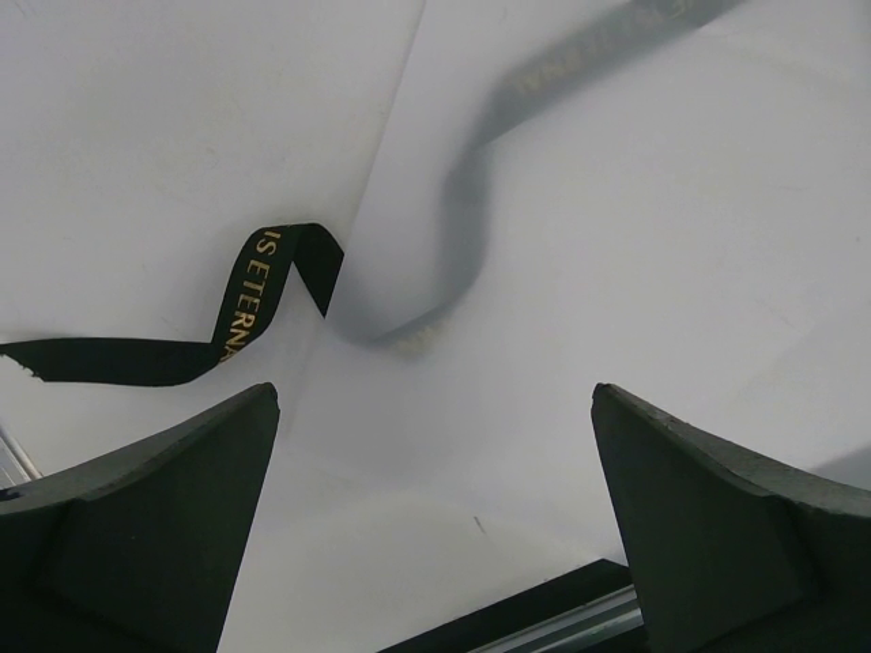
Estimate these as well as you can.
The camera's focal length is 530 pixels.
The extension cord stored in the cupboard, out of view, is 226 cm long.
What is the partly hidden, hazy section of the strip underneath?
A translucent white sheet

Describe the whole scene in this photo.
A dark ribbon with gold lettering lies in curves on a pale surface, and much of it shows hazily through a translucent sheet. Two dark gripper fingers reach in from the lower left and lower right. Part of a dark and metallic-looking object is visible along the bottom edge.

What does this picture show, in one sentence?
A gripper's two dark fingers are poised over a pale surface where a gold-lettered dark ribbon lies partly under a translucent sheet.

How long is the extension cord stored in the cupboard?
The extension cord is 226 cm long.

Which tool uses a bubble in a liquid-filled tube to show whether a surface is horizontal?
A spirit level uses a bubble in a tube to show whether a surface is horizontal.

Sideways distance, fingertips to the dark ribbon located at (259,293)? Use cm.
9.6 centimetres left

Robot, how far forward along the tool axis is the dark ribbon located at (259,293) from your fingertips? Use cm.
Around 10.9 centimetres

